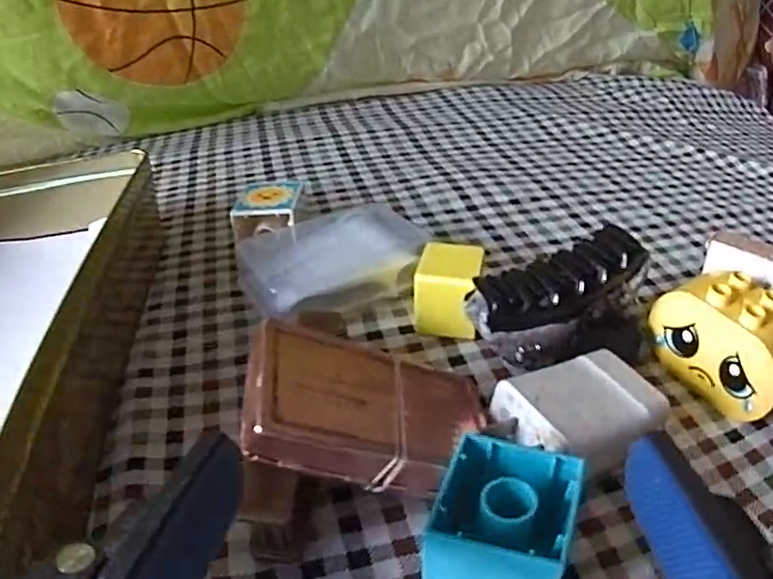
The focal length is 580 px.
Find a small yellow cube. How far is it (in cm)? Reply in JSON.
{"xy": [447, 288], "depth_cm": 22.0}
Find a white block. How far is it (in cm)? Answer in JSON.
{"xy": [581, 410], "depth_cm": 16.5}
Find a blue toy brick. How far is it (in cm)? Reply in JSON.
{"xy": [501, 527], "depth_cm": 11.9}
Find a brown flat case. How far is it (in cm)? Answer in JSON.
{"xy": [355, 405], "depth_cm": 15.2}
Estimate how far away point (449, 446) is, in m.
0.157
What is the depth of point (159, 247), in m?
0.284
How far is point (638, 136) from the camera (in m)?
0.441
